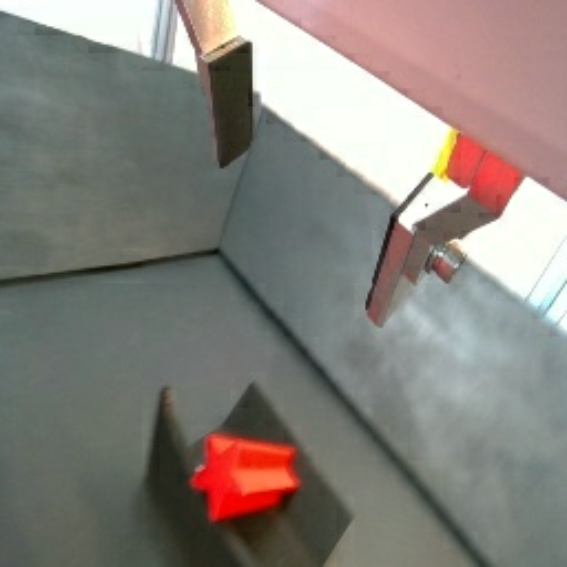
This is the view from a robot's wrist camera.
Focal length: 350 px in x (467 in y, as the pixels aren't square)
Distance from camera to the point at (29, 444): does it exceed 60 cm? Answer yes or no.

no

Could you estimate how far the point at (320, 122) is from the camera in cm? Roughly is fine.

62

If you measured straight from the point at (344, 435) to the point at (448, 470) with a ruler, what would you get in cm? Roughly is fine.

11

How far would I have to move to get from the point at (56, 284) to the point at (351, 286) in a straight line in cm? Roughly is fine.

34

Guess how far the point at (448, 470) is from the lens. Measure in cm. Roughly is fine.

35

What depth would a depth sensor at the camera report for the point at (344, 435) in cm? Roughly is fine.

37

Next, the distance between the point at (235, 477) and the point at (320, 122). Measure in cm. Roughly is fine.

53

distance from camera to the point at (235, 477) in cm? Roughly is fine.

19

